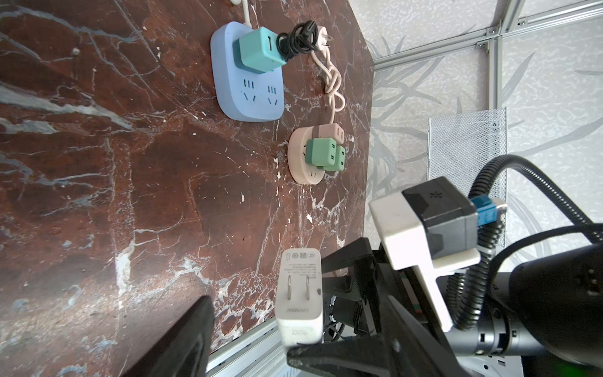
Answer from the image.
Query: If the camera's near clipping plane were pushed steadily outward, which of the round pink socket at (299, 167) or the teal charger at (258, 51) would get clipped first?
Result: the teal charger
Query: Discarding the one that sits higher in the picture, which of the round pink socket at (299, 167) or the teal charger at (258, 51) is kept?
Result: the round pink socket
Query: To crop the round pink socket at (299, 167) out of the photo while keeping the teal charger at (258, 51), which edge should you trim from: bottom or top?
Result: bottom
Query: If someone wants the gripper to back off from the blue power strip at (228, 98), which way, left or right, should they move it in the camera's view?
Result: right
Query: If a plan requires the blue power strip at (228, 98) to be left of the gripper in the camera view, is that requirement met?
Result: yes
Query: In a depth image where larger numbers mean farther from the camera, which would have the larger value, the round pink socket at (299, 167) or the teal charger at (258, 51)?
Result: the round pink socket
